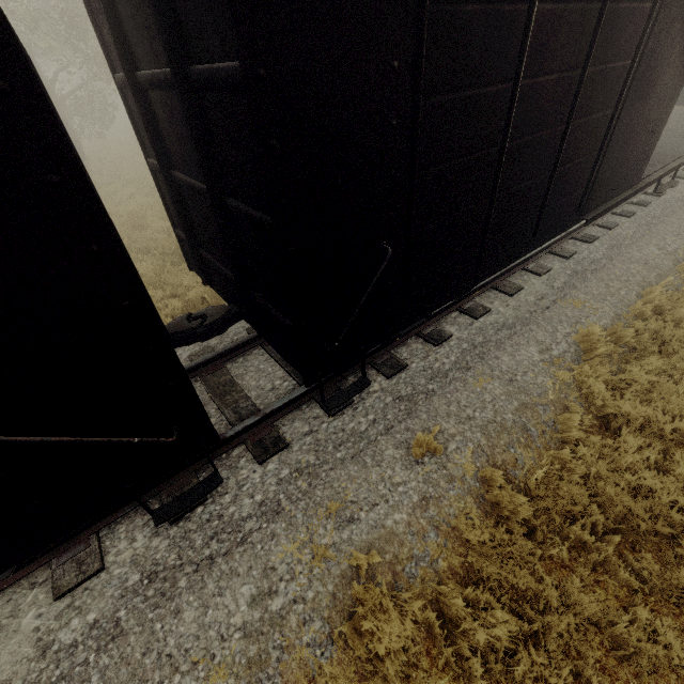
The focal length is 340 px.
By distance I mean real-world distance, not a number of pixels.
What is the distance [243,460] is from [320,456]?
3.01 ft

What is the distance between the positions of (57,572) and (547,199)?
6.94 m

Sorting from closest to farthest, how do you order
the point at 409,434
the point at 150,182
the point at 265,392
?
the point at 409,434 < the point at 265,392 < the point at 150,182

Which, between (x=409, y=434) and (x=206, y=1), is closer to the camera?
(x=206, y=1)

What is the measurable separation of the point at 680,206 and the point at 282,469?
12215 millimetres

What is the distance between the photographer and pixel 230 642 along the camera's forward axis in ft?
9.57

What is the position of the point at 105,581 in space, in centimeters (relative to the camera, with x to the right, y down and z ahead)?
(-221, 224, 319)

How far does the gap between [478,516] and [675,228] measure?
30.3ft

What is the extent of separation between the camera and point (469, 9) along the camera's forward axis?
2461 millimetres

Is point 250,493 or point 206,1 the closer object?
point 206,1

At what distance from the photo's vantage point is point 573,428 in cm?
447

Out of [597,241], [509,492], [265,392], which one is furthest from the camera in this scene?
[597,241]

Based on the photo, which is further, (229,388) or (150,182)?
(150,182)

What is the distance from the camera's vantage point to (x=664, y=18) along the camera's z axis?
4254 millimetres

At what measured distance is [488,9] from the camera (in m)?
2.57

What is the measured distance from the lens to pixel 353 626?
3.05 meters

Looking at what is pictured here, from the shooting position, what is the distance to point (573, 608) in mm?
3244

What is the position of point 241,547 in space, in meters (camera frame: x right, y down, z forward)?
(-1.03, 2.09, 3.48)

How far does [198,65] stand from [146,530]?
161 inches

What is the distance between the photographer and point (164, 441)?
241 centimetres

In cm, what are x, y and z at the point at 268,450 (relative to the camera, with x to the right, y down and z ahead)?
(-88, 130, 409)

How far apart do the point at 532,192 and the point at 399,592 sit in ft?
15.6

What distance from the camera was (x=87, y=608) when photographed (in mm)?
3061
